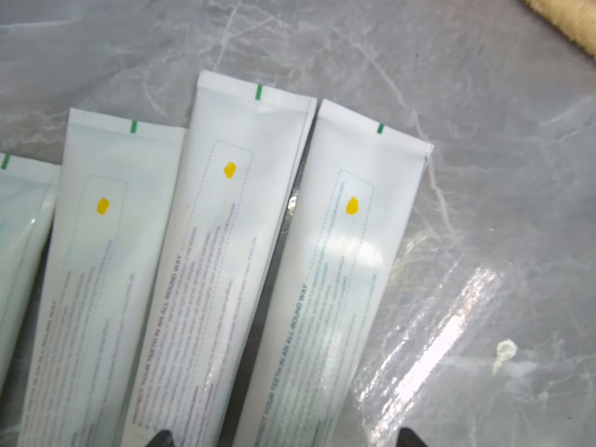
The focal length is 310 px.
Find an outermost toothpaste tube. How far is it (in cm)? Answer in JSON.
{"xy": [333, 284], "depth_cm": 12.7}
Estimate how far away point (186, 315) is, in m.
0.121
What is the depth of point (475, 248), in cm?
13.1
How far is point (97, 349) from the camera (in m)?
0.120
